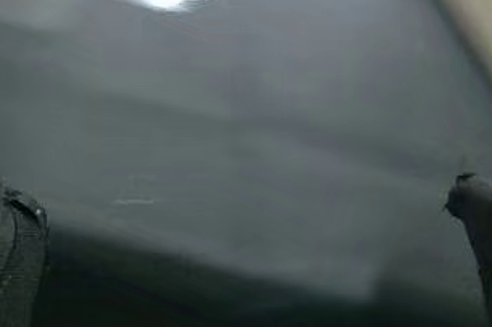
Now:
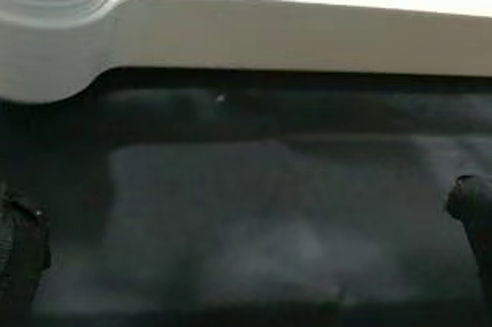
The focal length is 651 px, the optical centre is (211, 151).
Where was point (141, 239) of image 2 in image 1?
out of view
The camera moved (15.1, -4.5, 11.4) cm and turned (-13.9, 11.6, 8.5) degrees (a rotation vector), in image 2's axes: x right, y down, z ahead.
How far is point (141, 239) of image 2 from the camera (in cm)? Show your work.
In image 1: out of view, so can't triangulate
Estimated depth: about 18.2 cm
